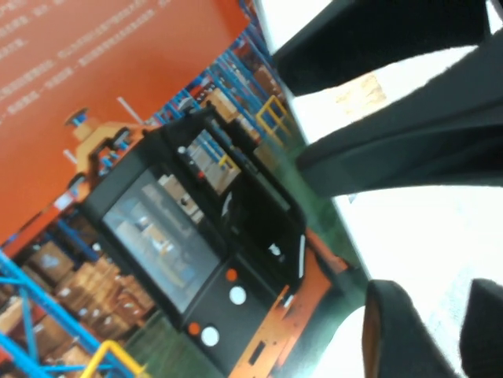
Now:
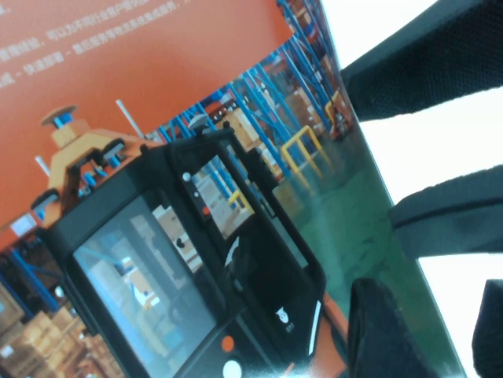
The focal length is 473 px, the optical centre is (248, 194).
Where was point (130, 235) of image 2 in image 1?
[144, 200]
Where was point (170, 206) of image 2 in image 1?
[171, 174]
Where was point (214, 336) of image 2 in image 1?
[219, 270]
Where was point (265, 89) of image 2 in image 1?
[236, 69]
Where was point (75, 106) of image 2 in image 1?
[87, 107]
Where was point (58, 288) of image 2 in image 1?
[95, 244]
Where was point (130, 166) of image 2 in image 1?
[136, 147]
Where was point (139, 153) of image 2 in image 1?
[142, 137]
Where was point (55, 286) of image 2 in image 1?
[93, 243]
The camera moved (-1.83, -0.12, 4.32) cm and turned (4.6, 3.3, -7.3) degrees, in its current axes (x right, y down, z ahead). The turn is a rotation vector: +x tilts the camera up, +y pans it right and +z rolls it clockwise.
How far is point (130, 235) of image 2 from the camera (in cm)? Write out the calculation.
In image 1: (144, 200)
Lens distortion: small
With the camera's turn undone = (144, 200) rotated by (-4.6, -3.3, 7.3) degrees = (112, 223)
Parallax in x = 112 - 130 = -18 px
Pixels from centre = 112 - 248 = -136 px
Depth = (focal length · move right - pixels from centre · move ahead) / parallax = (473 · (-1.83) - (-136) · 4.32) / (-18) = (-865.59 - (-587.52)) / (-18) = -278.07 / (-18) = 15.4 cm
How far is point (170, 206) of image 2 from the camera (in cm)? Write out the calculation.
In image 1: (171, 174)
Lens distortion: small
With the camera's turn undone = (171, 174) rotated by (-4.6, -3.3, 7.3) degrees = (144, 200)
Parallax in x = 144 - 170 = -26 px
Pixels from centre = 144 - 248 = -104 px
Depth = (focal length · move right - pixels from centre · move ahead) / parallax = (473 · (-1.83) - (-104) · 4.32) / (-26) = (-865.59 - (-449.28)) / (-26) = -416.31 / (-26) = 16.0 cm
